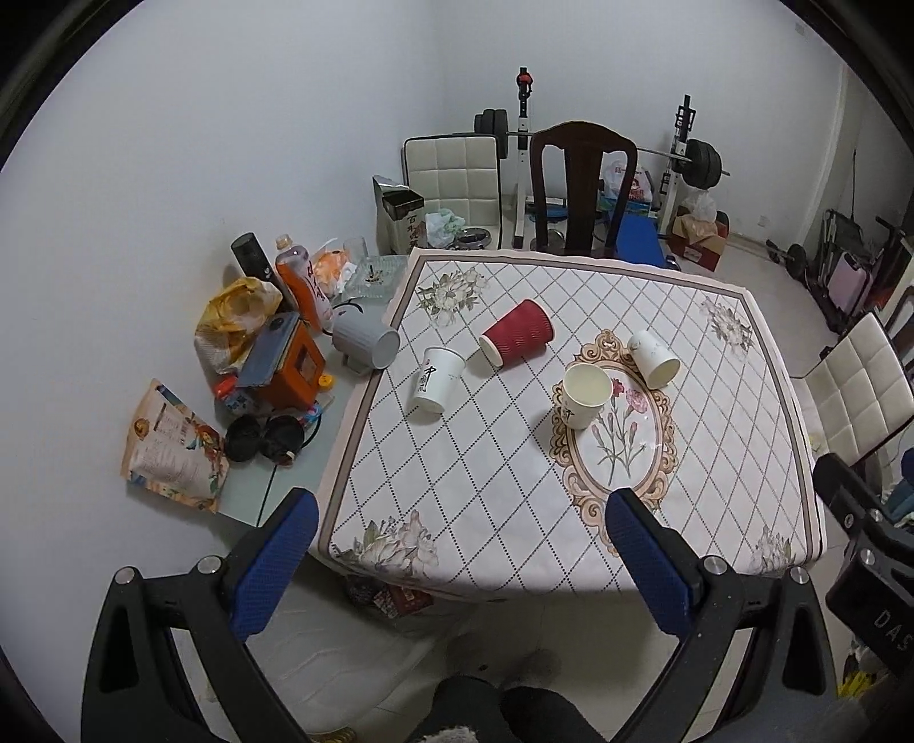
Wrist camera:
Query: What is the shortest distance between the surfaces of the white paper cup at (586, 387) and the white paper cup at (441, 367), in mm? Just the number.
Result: 155
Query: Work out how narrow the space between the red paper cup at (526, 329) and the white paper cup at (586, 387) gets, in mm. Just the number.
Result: 92
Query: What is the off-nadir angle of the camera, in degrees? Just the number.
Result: 37
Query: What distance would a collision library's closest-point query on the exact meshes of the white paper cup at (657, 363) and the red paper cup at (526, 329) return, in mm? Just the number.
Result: 138
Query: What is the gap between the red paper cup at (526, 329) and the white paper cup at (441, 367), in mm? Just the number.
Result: 45
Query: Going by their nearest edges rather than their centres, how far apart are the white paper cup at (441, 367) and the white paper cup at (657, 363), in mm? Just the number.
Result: 285
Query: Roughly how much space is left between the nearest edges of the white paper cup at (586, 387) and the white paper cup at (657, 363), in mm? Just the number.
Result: 97
